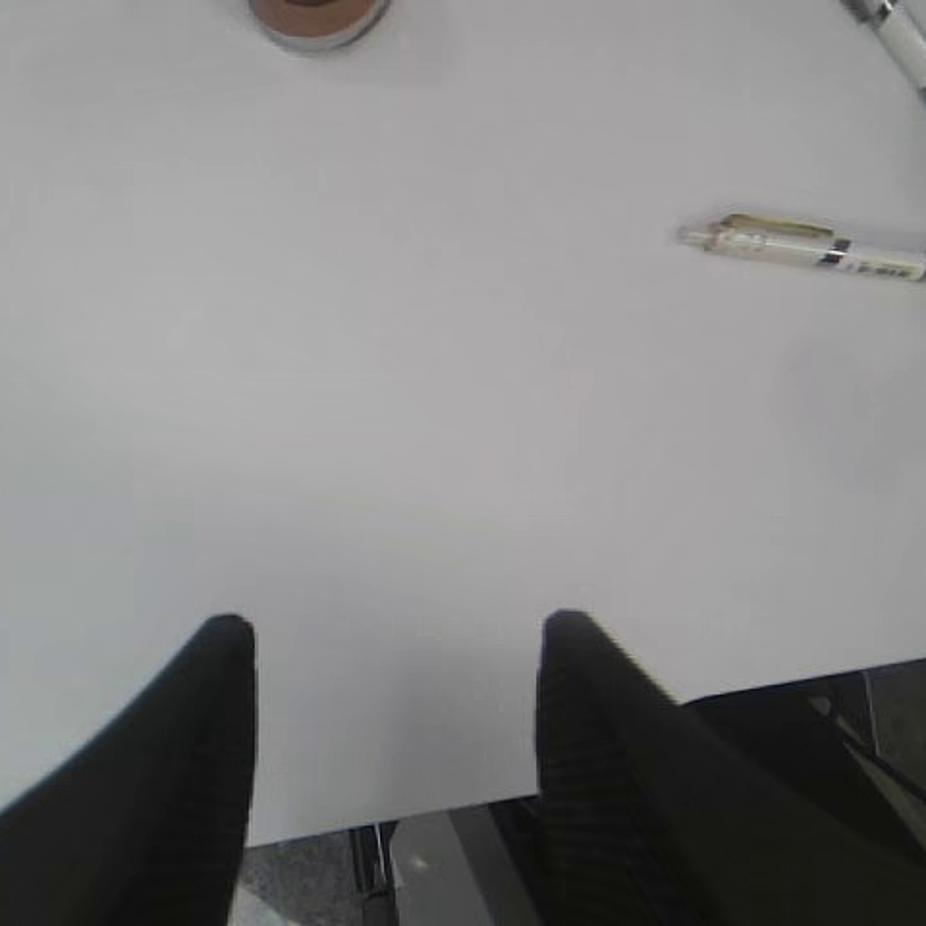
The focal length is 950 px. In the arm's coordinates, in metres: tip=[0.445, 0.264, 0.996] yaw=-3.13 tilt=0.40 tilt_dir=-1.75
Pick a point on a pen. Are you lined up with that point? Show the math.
Pen: at (901, 33)
Spot straight below the gripper: (341, 535)
Error right in the image ≈ 0.213 m
Error up in the image ≈ 0.192 m
Image right, in the arm's axes = (cos(yaw), sin(yaw)) = (cos(-3.13), sin(-3.13)) = (-1.000, -0.012)
Image up, in the arm's axes = (-sin(yaw), cos(yaw)) = (0.012, -1.000)
Move = error right × image right + error up × image up = 0.213 × (-1.000, -0.012) + 0.192 × (0.012, -1.000) = (-0.211, -0.195) m
Goal = tip + move = (0.445, 0.264) + (-0.211, -0.195) = (0.234, 0.069) m
Distance to move = √((-0.211)² + (-0.195)²) = 0.287 m
Lined up (within 0.02 m)? 0.287 ≥ 0.02, so no
